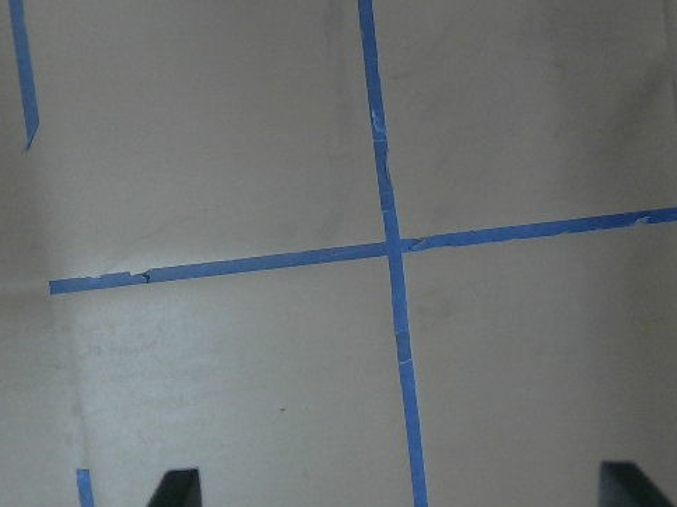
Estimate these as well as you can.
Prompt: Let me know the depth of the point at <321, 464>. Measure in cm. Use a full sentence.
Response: Judging by eye, the point at <321, 464> is 49 centimeters from the camera.

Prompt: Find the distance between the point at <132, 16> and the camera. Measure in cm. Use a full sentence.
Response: From the viewpoint of this photo, the point at <132, 16> is 46 centimeters away.

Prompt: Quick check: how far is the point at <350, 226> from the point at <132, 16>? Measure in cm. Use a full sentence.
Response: In the real scene, the point at <350, 226> and the point at <132, 16> are separated by 21 centimeters, point to point.

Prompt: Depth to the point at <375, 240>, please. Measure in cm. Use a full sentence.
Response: The distance between the lens and the point at <375, 240> is 47 centimeters.

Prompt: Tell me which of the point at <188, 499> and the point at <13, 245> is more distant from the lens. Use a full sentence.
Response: Between the point at <188, 499> and the point at <13, 245>, the one lying at greater depth is the point at <13, 245>.

